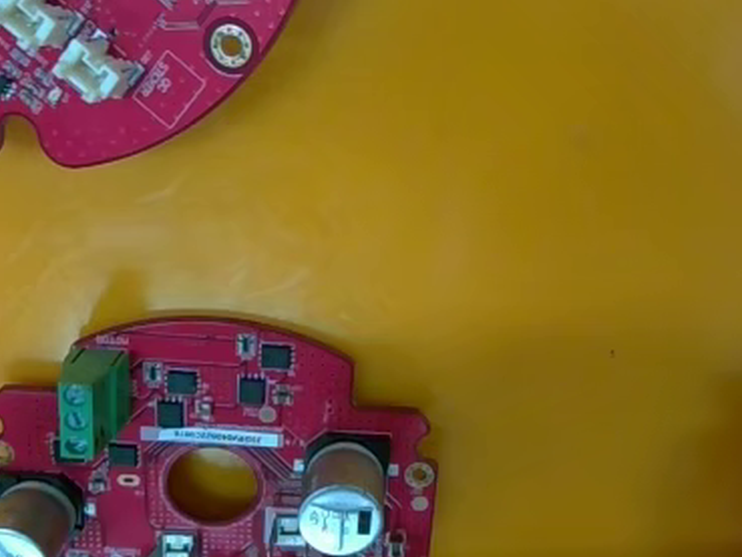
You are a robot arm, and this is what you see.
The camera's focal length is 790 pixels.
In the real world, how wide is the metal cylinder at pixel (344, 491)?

1.5 cm.

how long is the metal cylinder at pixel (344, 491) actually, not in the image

2.1 cm.

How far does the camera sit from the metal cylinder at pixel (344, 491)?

14.5 cm.

